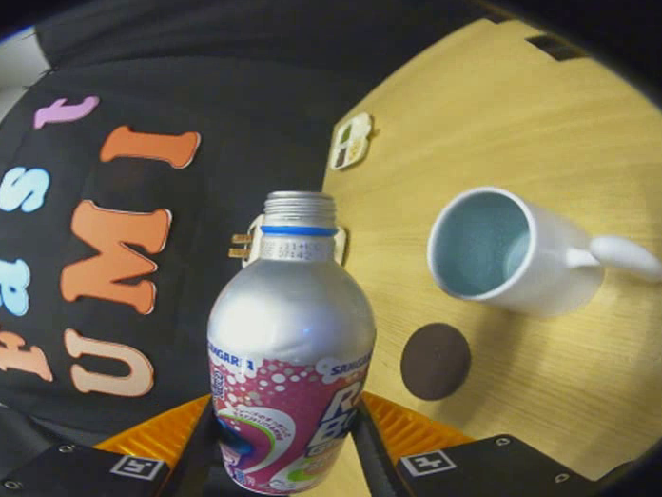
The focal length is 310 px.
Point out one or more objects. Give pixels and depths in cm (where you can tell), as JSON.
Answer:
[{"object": "white cup", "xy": [512, 253], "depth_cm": 19.5}, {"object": "small printed tag", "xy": [351, 140], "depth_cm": 53.1}, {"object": "small round dark brown coaster", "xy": [437, 362], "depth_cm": 27.9}, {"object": "bottle", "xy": [290, 353], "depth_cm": 8.9}, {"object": "wooden table", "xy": [559, 123]}]

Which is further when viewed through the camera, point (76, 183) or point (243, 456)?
point (76, 183)

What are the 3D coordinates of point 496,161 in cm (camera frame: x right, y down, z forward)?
(15.7, -9.7, 25.1)

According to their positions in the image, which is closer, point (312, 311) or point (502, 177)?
point (312, 311)

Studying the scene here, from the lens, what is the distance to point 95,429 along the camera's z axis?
2.267 ft

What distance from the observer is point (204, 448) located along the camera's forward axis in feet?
0.297

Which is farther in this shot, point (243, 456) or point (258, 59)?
point (258, 59)

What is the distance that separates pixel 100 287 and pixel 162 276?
0.188 m

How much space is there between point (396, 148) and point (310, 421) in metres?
0.408

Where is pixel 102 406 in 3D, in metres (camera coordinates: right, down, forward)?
(-0.748, 0.590, 0.698)

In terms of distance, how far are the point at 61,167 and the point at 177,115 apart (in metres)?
0.355

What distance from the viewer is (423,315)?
317mm

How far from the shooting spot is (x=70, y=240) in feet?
2.017

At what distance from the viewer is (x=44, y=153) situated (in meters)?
0.540

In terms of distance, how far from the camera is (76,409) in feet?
2.159

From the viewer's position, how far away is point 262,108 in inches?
29.23

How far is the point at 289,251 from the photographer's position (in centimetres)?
10.6

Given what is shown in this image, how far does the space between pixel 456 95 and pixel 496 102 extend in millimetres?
67
